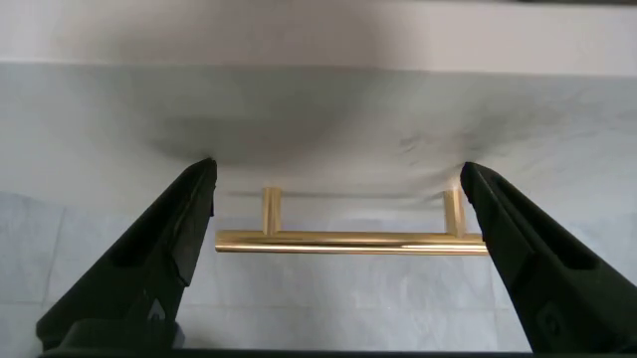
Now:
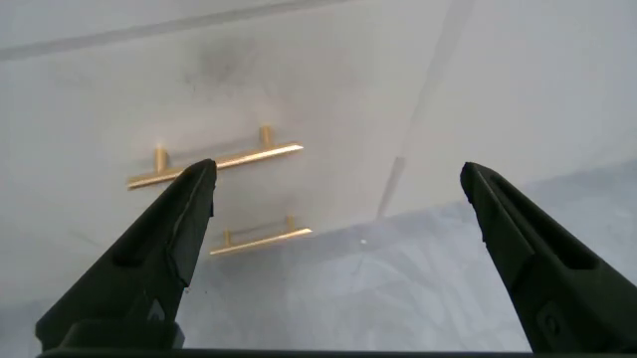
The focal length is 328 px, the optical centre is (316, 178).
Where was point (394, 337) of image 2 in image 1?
[423, 291]
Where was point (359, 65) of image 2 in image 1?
out of view
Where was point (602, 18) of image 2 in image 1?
out of view
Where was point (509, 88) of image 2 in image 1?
out of view
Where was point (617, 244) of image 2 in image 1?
out of view
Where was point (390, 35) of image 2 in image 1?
out of view
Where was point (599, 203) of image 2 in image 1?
out of view
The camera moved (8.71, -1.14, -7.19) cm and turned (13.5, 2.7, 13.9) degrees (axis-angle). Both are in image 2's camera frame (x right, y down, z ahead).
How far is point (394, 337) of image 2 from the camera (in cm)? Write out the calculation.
Same point in image 1: (423, 291)
Lens distortion: small
Corrected for the turn = (423, 291) rotated by (-13.5, -2.7, -13.9) degrees = (453, 352)
Parallax in x = 453 - 394 = 59 px
Pixels from centre = 453 - 316 = 137 px
Depth = (focal length × move right - pixels from centre × move ahead) / parallax = (328 × 8.71 - 137 × (-7.19)) / 59 = (2856.88 - (-985.03)) / 59 = 3841.91 / 59 = 65.1 cm
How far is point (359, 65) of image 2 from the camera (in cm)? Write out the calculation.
Same point in image 1: out of view, so can't triangulate
Depth ≈ 29.0 cm
